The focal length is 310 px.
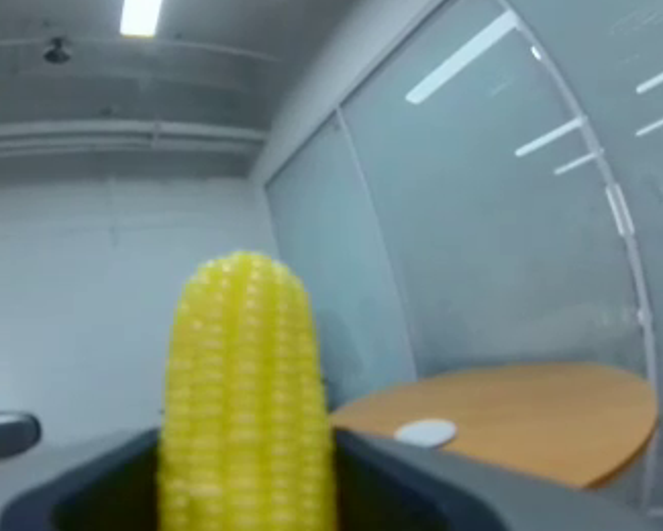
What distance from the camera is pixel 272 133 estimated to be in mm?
2601

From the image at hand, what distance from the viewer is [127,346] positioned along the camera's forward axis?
6.420 ft

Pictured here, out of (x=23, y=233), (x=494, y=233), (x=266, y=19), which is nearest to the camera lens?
(x=494, y=233)

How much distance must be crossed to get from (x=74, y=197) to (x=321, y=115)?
2.132 m

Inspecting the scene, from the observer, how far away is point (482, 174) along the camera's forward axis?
134.9cm

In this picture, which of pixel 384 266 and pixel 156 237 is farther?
pixel 156 237

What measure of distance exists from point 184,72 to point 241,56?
0.655 meters

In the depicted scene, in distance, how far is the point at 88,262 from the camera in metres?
1.937

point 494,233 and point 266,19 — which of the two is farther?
point 266,19

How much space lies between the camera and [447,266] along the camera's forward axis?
152.7 centimetres

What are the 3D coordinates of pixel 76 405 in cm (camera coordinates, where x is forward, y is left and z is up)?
(160.1, 181.2, -104.4)

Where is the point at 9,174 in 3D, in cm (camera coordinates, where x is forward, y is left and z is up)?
(165.6, 266.6, 86.3)

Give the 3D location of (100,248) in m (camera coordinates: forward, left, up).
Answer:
(2.024, 1.840, 0.168)

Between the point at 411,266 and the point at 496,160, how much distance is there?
0.669 m

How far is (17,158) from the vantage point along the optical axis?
5.664ft

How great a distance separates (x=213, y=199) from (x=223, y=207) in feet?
0.419

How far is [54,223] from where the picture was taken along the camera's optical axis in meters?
1.832

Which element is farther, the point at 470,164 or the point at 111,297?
the point at 111,297

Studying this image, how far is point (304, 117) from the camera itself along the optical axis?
2.234 metres

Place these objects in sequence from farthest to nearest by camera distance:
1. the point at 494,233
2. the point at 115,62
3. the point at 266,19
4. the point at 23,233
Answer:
the point at 266,19 → the point at 115,62 → the point at 23,233 → the point at 494,233

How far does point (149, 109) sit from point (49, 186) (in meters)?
1.178

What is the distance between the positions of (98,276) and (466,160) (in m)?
2.560

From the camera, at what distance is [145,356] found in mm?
2016
